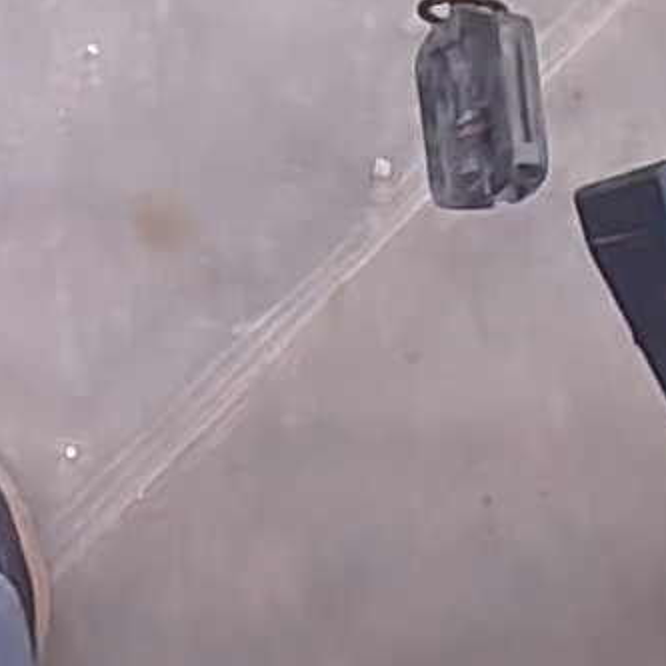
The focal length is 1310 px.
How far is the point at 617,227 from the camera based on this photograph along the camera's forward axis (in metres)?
0.280

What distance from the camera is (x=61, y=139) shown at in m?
0.795

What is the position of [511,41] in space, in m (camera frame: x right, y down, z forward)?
(0.082, -0.135, 0.607)

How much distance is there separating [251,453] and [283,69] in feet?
0.757

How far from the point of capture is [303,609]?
0.767 m

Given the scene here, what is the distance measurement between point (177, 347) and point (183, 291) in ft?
0.110

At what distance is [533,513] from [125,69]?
360mm

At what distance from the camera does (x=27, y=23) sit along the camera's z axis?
0.800m

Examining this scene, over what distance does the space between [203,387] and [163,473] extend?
0.056m

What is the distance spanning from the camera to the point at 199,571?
76.2 cm

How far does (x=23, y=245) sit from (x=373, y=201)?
0.214 metres

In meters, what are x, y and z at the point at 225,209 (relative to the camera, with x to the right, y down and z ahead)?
(-0.065, -0.074, 0.780)

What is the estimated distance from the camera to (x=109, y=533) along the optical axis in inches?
30.19

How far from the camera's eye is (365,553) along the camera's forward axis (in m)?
0.769

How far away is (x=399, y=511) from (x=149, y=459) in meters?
0.149

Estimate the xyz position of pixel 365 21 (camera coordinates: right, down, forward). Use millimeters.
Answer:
(19, -187, 785)

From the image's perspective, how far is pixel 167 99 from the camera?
31.14 inches

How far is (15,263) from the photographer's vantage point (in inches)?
30.98
